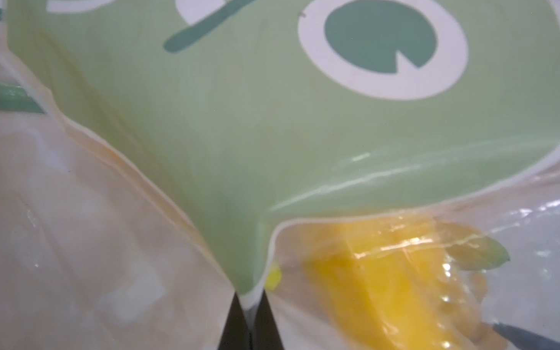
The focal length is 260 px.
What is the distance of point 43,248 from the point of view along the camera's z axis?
11.0 cm

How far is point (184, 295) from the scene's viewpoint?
0.14 meters

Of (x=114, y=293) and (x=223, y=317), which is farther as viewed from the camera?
(x=223, y=317)

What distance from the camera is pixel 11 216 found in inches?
4.19

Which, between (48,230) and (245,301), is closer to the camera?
(245,301)

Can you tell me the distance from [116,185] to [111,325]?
0.203ft

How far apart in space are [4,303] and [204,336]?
0.09 m

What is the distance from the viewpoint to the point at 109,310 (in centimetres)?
11.9

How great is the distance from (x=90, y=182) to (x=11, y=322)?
0.06 metres

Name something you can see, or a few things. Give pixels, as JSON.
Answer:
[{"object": "banana", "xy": [396, 308]}]

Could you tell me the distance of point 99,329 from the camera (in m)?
0.12

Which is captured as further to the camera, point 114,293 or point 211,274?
point 211,274

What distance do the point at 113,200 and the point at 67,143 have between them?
0.115 ft

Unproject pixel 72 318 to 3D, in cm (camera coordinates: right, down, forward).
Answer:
(-9.5, 6.1, 11.2)

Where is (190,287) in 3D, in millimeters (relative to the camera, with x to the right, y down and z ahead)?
(-48, 55, 137)

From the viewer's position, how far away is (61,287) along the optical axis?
0.366 feet

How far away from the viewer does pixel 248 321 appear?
3.06 inches

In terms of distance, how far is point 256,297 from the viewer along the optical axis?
8.9cm
